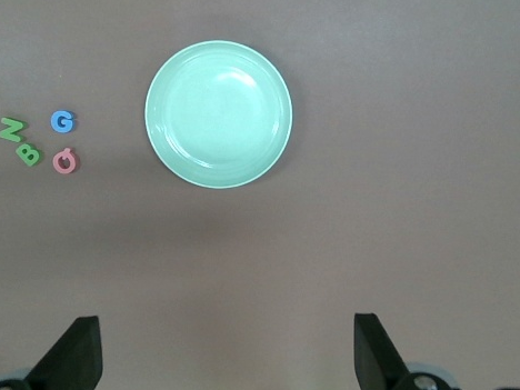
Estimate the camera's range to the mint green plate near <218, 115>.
60.1 centimetres

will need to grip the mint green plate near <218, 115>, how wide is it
19.9 centimetres

